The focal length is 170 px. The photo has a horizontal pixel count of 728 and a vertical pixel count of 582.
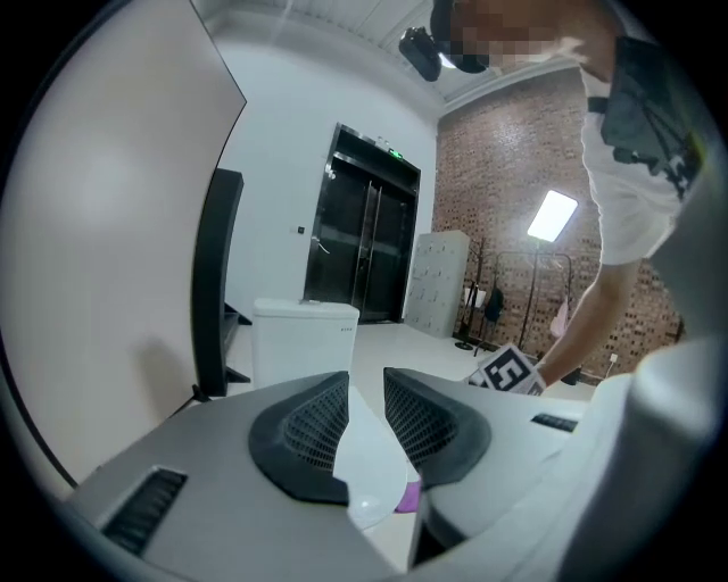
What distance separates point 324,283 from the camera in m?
2.644

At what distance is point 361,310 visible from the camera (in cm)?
308.2

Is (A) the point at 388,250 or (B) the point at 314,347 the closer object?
(B) the point at 314,347

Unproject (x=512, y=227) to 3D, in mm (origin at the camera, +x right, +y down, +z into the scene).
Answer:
(2296, -932, 2121)

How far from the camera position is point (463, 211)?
9.418ft

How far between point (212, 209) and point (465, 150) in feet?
14.294

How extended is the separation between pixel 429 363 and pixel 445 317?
109.9 cm

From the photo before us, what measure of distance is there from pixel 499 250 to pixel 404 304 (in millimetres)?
1963

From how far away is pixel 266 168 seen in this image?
71.74 inches

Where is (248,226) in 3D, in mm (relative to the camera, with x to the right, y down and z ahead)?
(-1472, -766, 1857)

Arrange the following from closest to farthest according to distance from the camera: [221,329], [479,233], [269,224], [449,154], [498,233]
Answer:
[221,329] < [269,224] < [498,233] < [479,233] < [449,154]

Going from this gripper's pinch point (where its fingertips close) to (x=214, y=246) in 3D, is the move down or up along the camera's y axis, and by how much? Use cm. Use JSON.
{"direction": "up", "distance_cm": 26.7}

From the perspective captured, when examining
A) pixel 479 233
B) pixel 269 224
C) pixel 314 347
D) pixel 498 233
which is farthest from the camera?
pixel 479 233

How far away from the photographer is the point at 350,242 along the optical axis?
278.3cm

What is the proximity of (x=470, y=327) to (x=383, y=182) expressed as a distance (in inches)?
112.77

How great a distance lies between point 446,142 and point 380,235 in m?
2.988

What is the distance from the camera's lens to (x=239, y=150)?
1.572m

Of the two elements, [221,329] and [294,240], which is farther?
[294,240]

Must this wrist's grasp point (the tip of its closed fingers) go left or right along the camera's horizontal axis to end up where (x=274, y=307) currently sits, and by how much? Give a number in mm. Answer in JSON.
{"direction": "left", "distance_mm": 275}

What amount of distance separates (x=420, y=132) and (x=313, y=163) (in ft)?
9.274

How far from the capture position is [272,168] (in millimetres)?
1862

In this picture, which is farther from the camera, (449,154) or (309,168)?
(449,154)

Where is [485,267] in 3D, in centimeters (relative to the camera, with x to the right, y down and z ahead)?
(198.0, -32.6, 250.1)

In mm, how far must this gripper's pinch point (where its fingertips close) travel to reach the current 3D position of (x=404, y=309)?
3387

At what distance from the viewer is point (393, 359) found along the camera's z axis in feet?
5.998

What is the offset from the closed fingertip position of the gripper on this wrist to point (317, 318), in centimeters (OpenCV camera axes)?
(-16.1, 4.8, 42.6)

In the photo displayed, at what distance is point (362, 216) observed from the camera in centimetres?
281.8
